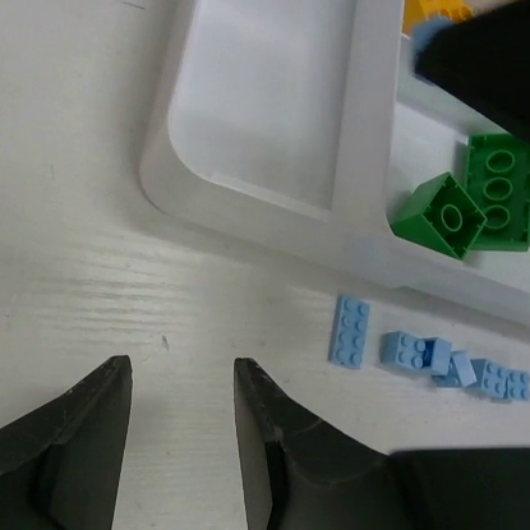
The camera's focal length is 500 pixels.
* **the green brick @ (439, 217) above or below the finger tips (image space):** Above.
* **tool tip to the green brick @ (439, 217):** 15.1 cm.
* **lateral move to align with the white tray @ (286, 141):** Right 4.3 cm.
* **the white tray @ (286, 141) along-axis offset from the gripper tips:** 12.7 cm.
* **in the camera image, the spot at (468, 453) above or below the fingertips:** Below.
